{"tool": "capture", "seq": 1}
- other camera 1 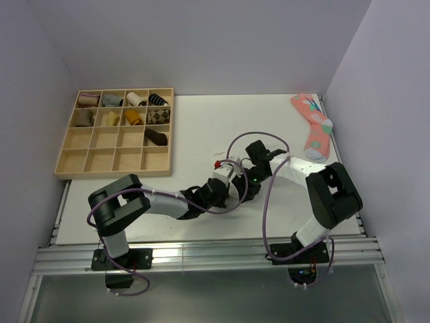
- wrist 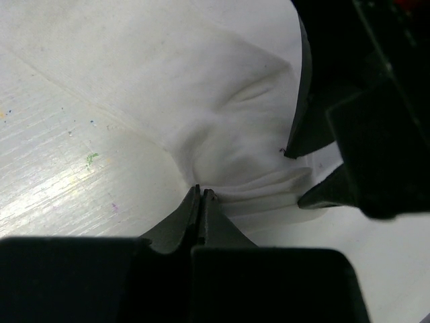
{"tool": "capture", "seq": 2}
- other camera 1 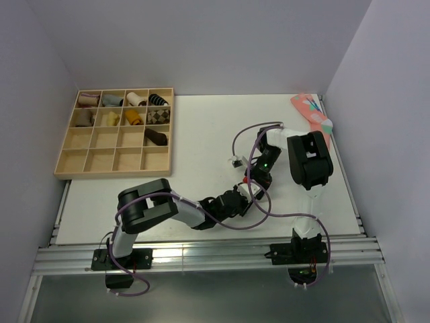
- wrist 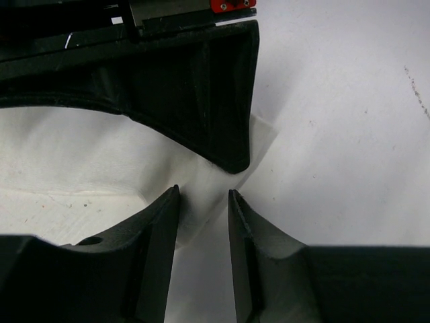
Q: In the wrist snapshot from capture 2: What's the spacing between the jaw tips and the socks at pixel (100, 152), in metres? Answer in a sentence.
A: It's 0.081 meters.
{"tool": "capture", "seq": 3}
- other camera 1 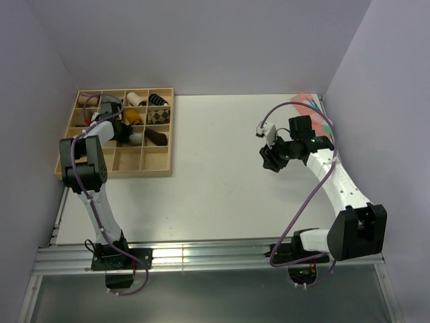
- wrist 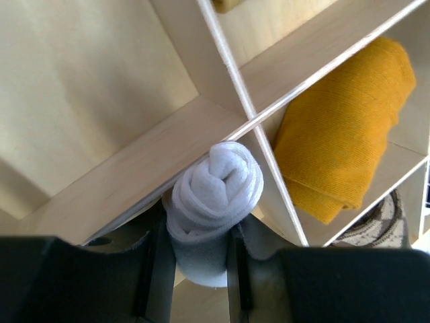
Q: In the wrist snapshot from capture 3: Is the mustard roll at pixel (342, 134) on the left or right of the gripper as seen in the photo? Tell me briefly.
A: Confirmed: right.
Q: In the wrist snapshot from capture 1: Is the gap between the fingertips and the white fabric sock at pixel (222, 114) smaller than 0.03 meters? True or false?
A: false
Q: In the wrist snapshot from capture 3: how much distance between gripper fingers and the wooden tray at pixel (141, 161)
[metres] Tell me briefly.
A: Close to 0.049 meters.
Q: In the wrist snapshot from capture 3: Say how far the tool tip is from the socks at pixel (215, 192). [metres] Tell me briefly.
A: 0.057 meters in a straight line.
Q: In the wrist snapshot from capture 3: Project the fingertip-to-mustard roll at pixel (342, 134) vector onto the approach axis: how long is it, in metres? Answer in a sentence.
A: It's 0.011 meters.
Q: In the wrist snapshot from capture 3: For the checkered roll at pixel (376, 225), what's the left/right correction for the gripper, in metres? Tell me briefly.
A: Approximately 0.115 meters right.
